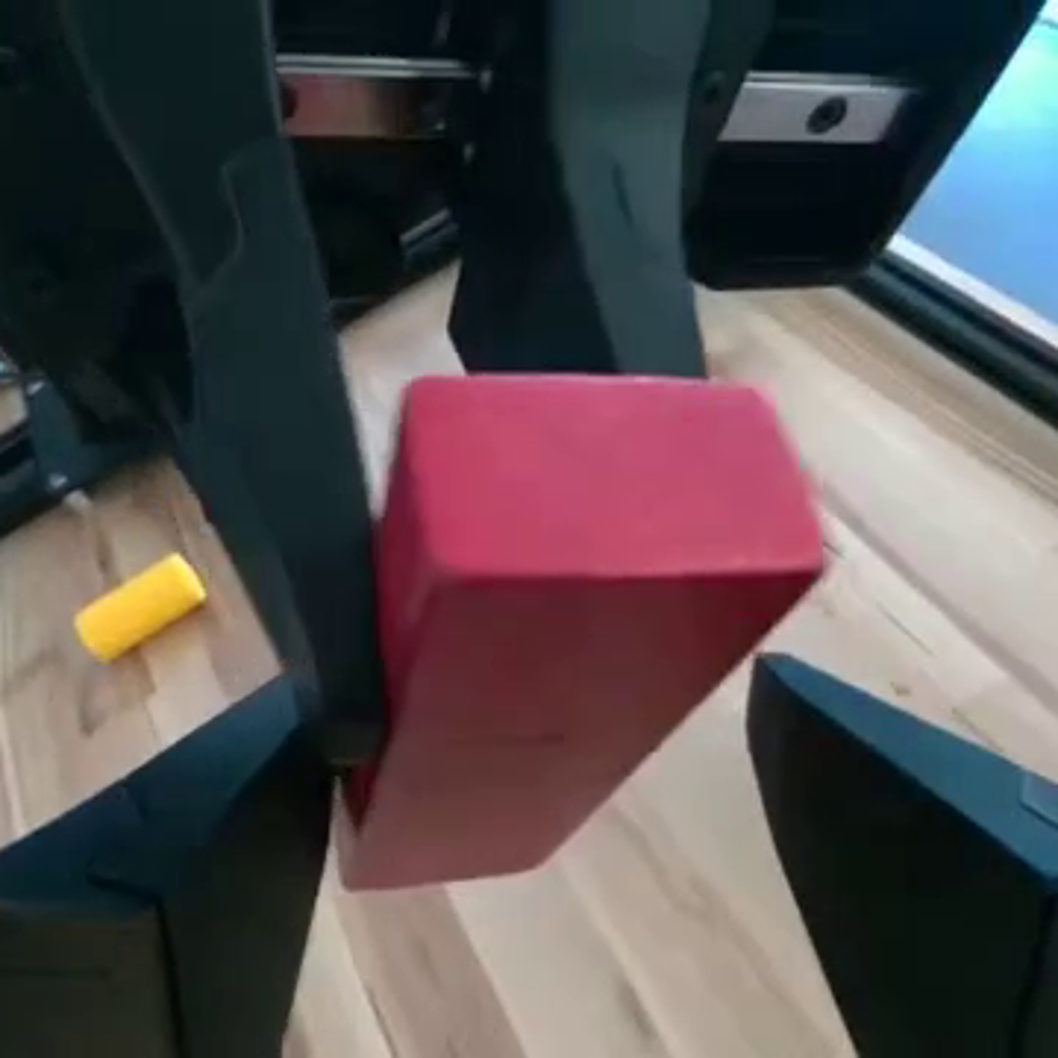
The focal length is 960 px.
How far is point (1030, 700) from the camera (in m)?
0.346
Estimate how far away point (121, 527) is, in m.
0.563
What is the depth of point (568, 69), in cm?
9.6
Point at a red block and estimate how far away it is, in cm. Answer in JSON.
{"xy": [601, 556], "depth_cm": 6.2}
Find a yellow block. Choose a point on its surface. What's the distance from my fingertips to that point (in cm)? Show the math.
Where the fingertips would meet: pixel (555, 695), depth: about 10.9 cm
Yellow block: pixel (163, 592), depth: about 49.2 cm
Ahead = object depth - fingertip depth = 49.2 - 10.9 = 38.3 cm
Right of the fingertips: about -16.6 cm
Down from the fingertips: about 1.2 cm
Total distance = sqrt(ahead^2 + right^2 + down^2) = sqrt(38.3^2 + (-16.6)^2 + 1.2^2) = 41.8 cm
